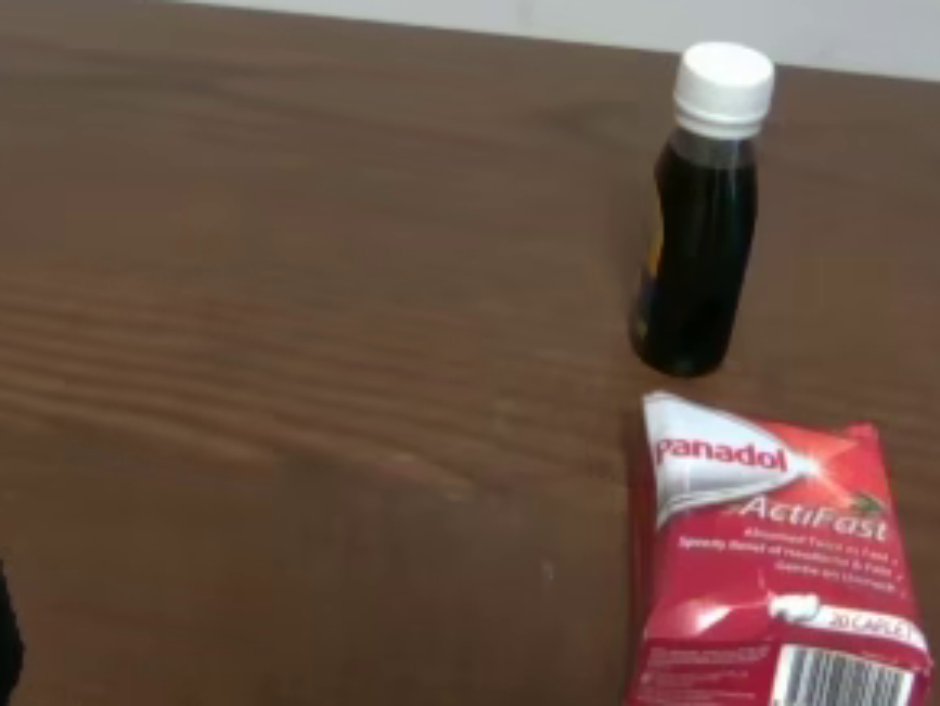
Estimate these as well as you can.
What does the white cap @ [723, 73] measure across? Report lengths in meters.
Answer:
~0.029 m
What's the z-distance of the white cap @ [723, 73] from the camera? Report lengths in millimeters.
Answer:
~321 mm
